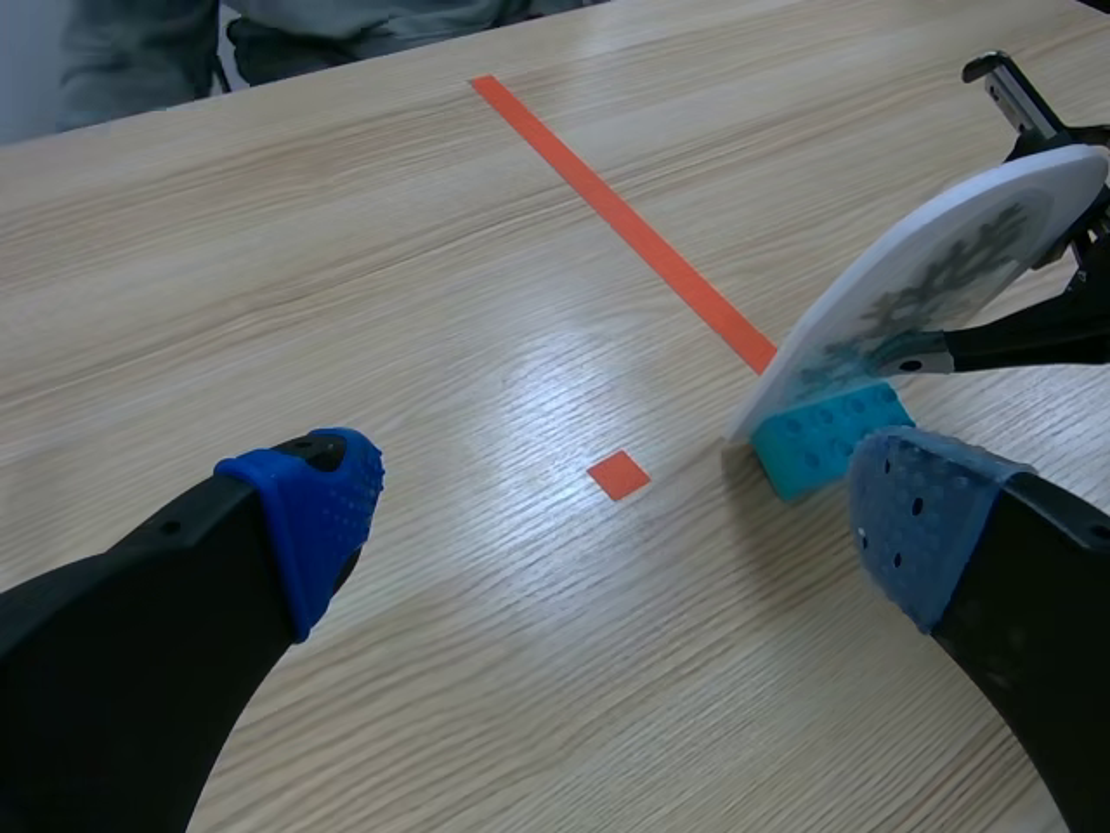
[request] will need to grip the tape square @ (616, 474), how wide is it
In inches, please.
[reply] Around 0.7 inches across.
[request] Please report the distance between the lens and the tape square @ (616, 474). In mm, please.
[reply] It's 283 millimetres away.
